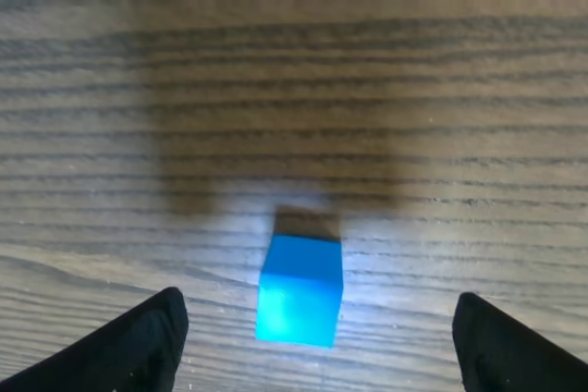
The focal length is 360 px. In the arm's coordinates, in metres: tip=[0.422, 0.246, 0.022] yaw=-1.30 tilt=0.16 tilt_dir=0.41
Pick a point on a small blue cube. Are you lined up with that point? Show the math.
Small blue cube: pixel (301, 289)
Spot straight below the gripper: (319, 288)
Gap right in the image ≈ -0.006 m
Gap up in the image ≈ 0.000 m
Image right, in the arm's axes = (cos(yaw), sin(yaw)) = (cos(-1.30), sin(-1.30)) = (0.267, -0.964)
Image up, in the arm's axes = (-sin(yaw), cos(yaw)) = (0.964, 0.267)
Move = gap right × image right + gap up × image up = -0.006 × (0.267, -0.964) + 0.000 × (0.964, 0.267) = (-0.002, 0.006) m
Goal = tip + move = (0.422, 0.246) + (-0.002, 0.006) = (0.420, 0.252) m
Length of the move = √((-0.002)² + 0.006²) = 0.006 m
Lined up (within 0.02 m)? 0.006 < 0.02, so yes
